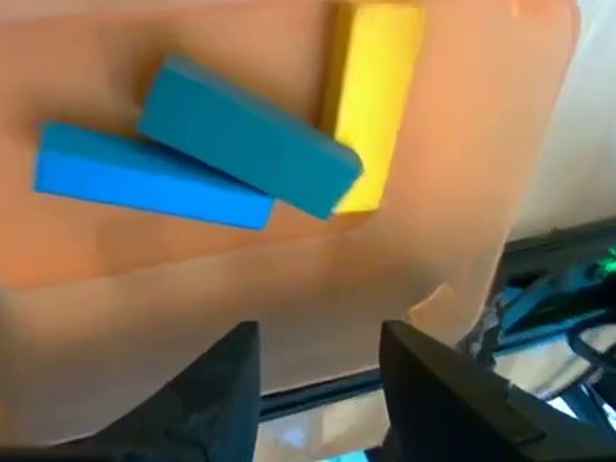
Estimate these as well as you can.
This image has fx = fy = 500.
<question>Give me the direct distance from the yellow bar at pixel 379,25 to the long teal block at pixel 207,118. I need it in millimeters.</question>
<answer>Approximately 60 mm</answer>
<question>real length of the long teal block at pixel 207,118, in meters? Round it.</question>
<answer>Approximately 0.07 m</answer>
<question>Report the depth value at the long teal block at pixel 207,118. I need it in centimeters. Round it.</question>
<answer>Approximately 15 cm</answer>
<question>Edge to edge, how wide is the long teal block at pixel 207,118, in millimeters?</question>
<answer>Approximately 26 mm</answer>
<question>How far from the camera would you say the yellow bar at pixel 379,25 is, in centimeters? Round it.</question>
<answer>Approximately 15 cm</answer>
